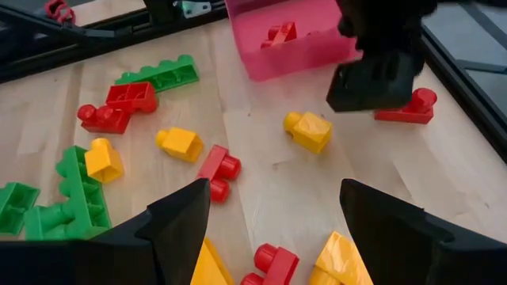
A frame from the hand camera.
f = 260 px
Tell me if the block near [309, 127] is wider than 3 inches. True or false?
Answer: false
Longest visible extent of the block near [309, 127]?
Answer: 2.3 inches
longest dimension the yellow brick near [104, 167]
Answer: 2.4 inches
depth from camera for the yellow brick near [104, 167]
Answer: 12.8 inches
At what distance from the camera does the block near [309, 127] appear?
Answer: 12.1 inches
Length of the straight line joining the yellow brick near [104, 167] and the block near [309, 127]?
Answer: 10.3 inches
